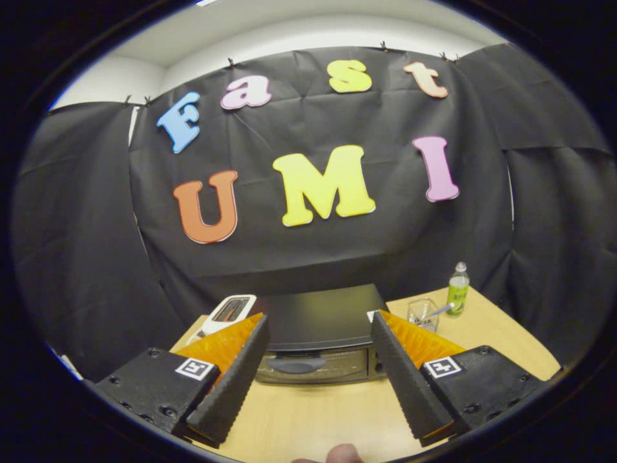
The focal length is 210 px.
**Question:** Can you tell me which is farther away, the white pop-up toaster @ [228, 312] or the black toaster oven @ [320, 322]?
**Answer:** The white pop-up toaster

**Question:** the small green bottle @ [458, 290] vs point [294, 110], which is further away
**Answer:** Point [294, 110]

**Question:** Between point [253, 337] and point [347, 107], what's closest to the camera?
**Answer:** Point [253, 337]

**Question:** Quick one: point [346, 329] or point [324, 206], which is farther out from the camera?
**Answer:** Point [324, 206]

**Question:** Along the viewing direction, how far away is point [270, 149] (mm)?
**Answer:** 754 mm

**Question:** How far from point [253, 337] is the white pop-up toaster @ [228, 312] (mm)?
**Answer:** 484 mm

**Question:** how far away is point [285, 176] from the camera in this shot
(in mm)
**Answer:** 764 mm

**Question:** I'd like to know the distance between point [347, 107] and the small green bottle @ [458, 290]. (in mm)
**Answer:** 836 mm

